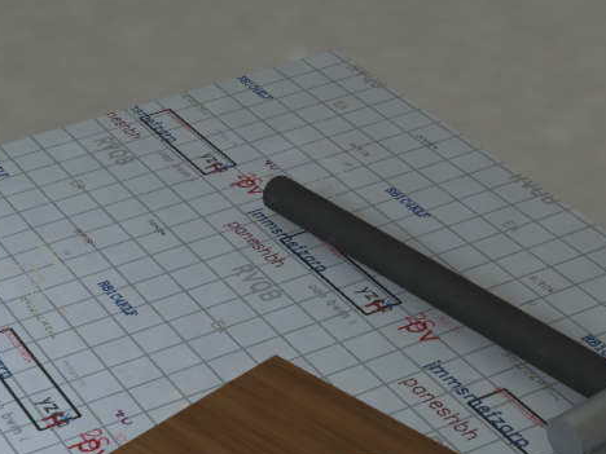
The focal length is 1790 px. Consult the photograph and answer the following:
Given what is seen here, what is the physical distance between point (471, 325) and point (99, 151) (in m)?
0.36

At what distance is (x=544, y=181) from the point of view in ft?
8.76

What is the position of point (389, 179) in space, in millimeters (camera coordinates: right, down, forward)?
(60, -33, 1253)

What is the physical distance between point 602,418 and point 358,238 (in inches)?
9.27

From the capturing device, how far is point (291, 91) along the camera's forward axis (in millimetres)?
1381

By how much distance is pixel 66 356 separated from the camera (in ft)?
3.54

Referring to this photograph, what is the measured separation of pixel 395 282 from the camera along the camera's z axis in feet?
3.68

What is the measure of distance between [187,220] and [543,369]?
29.6cm

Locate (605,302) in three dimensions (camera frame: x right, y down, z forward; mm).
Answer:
(185, 46, 1107)

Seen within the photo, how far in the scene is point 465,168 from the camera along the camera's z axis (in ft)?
4.14

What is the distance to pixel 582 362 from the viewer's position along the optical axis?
101.1 cm

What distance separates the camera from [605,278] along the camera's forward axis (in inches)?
44.49

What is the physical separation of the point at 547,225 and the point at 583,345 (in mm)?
177

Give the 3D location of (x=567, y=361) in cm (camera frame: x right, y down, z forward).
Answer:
(14.9, 7.6, 101.7)

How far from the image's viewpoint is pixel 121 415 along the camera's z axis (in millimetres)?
1025

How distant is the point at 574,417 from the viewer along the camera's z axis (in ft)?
3.16
